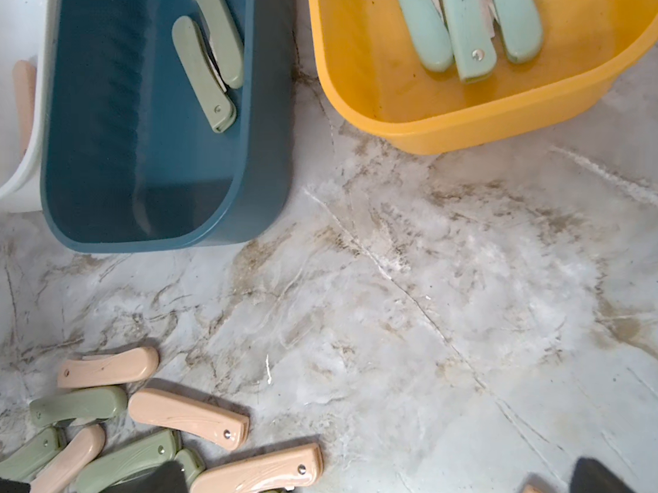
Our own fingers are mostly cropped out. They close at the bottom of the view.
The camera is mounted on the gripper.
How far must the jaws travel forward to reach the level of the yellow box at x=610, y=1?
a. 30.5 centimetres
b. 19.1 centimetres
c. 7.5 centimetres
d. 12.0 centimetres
b.
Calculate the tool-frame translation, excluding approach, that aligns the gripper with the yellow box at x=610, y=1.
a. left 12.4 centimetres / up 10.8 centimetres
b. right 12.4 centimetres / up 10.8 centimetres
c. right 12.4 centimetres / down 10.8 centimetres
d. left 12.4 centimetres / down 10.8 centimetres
b.
